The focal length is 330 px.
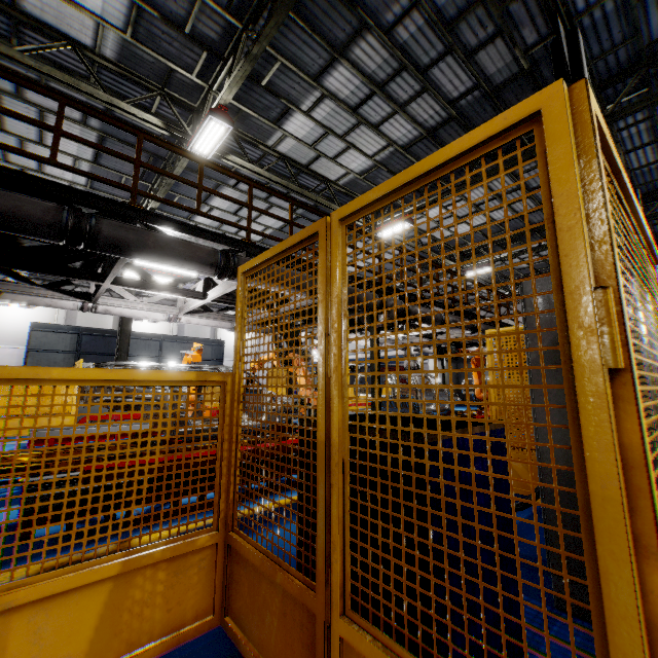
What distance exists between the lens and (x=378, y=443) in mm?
1276

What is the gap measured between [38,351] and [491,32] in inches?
848

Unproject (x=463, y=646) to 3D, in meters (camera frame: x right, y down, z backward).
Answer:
(0.51, 1.21, -1.25)

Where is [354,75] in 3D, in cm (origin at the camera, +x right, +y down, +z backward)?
(64, -643, -835)

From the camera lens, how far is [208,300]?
305 inches

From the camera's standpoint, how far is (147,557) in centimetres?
177

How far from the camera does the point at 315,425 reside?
68.0 inches

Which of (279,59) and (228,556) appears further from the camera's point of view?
(279,59)

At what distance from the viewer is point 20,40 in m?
7.52

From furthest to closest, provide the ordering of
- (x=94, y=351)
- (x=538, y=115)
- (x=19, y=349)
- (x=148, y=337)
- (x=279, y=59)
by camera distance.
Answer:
(x=19, y=349) → (x=148, y=337) → (x=94, y=351) → (x=279, y=59) → (x=538, y=115)

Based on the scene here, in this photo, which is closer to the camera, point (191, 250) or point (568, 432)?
point (568, 432)

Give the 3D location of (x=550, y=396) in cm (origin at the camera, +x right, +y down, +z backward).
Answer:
(153, 46, -227)

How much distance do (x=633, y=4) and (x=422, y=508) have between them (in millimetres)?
10913

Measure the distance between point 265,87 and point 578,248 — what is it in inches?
400

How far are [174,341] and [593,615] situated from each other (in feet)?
73.3

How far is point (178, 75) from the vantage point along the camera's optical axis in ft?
27.4

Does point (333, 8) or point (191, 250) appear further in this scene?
point (333, 8)

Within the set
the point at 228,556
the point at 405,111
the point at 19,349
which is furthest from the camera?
the point at 19,349

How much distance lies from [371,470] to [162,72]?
10775 millimetres

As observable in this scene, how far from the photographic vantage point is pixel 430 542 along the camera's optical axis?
107cm

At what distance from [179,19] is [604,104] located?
35.8 feet

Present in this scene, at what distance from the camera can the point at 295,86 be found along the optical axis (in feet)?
28.5

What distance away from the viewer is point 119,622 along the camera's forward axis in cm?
168
